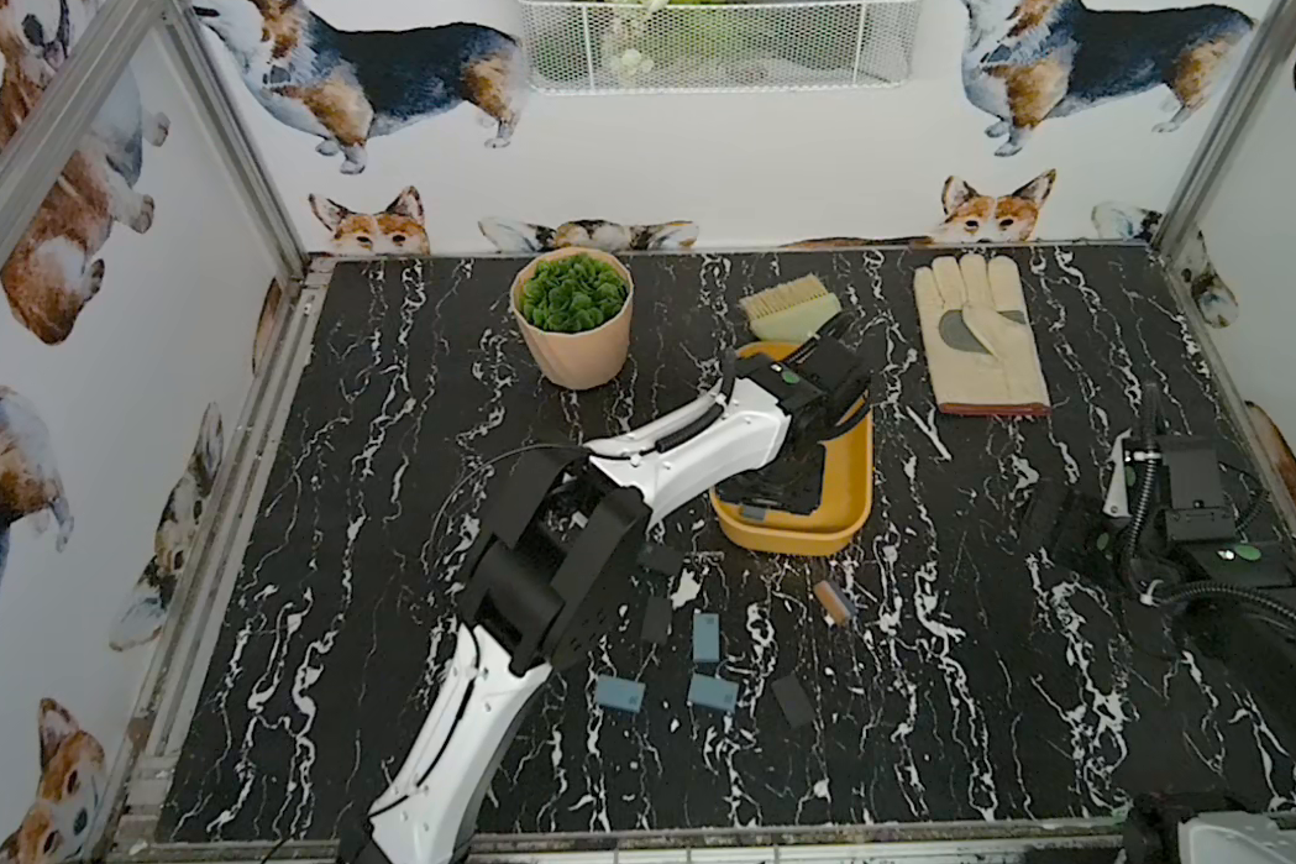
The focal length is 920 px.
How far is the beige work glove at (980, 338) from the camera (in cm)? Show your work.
Opposite edges: (929, 348), (1030, 329)
Actual span ≈ 12.9 cm
Span in pixels = √((1030 - 929)² + (348 - 329)²) = 103 px
Depth = focal length · actual span / span in pixels = 920 · 12.9 / 103 = 115.2 cm
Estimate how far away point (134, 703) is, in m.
0.91
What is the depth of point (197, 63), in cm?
101.0
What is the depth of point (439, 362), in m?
1.14
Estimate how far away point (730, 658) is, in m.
0.89
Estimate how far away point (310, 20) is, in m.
1.01
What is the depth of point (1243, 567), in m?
0.60
